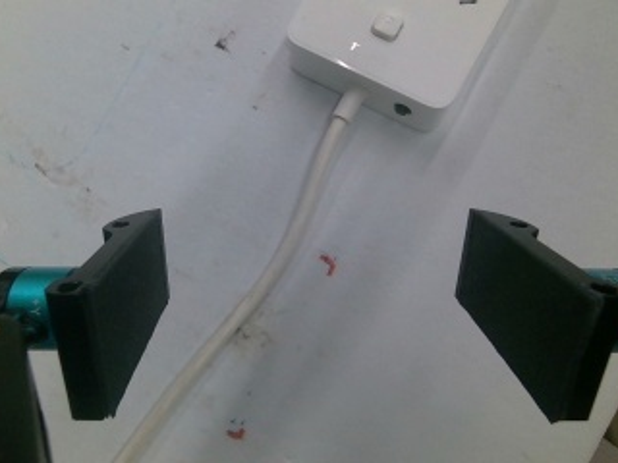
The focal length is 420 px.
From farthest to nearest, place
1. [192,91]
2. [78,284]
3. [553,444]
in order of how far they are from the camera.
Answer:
[192,91], [553,444], [78,284]

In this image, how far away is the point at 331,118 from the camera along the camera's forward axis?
0.691 feet

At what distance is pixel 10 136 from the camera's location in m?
0.231

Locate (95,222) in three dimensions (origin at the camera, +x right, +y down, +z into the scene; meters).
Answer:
(-0.118, -0.005, 0.222)

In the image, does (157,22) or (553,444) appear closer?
(553,444)

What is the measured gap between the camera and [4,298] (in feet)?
0.246

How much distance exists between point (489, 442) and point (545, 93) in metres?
0.173

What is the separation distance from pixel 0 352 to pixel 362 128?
19.2 centimetres

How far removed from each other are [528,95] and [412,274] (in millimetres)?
109

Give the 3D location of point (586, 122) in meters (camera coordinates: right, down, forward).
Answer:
(0.136, -0.054, 0.217)

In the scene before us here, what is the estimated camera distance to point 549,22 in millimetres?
229

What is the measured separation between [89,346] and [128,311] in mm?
15

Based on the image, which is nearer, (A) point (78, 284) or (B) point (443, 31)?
(A) point (78, 284)

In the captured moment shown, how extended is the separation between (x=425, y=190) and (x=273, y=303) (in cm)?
9.6

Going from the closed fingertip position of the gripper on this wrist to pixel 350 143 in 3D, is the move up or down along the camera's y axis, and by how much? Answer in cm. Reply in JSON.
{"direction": "up", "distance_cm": 5.3}

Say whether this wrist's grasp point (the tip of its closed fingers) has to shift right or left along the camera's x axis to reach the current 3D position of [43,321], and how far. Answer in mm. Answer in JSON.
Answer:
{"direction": "left", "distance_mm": 50}

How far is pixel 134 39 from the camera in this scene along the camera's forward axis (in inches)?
9.26

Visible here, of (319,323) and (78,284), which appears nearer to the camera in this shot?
(78,284)

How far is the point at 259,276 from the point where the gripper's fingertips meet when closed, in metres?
0.104

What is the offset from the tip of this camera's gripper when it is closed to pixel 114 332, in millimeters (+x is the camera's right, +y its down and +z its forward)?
(-38, 12, -36)

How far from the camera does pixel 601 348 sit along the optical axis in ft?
0.244

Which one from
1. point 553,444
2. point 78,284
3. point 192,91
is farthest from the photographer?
point 192,91

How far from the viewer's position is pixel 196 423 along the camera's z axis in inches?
8.07

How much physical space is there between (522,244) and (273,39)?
18.9cm

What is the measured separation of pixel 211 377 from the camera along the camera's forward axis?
20.8 centimetres

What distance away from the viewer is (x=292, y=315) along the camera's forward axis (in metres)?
0.210

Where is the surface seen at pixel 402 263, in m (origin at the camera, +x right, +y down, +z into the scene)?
(0.046, 0.016, 0.211)
